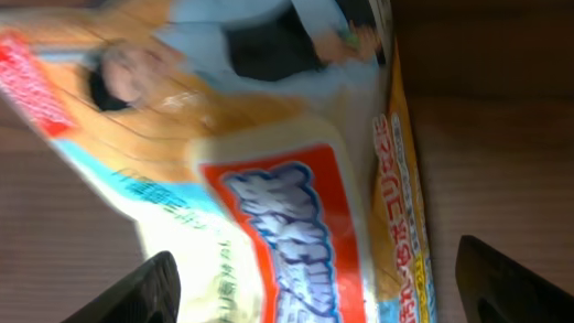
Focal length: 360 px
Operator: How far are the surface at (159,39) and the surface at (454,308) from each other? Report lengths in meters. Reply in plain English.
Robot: That's roughly 0.147 meters.
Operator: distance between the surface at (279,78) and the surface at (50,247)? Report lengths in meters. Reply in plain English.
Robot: I get 0.147 meters.
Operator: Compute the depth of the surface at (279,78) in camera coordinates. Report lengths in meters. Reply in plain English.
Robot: The depth is 0.090 meters.
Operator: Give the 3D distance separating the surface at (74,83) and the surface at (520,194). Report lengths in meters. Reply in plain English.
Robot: Roughly 0.151 meters in a straight line.
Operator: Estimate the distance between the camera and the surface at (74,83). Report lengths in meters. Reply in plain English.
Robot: About 0.092 meters from the camera.
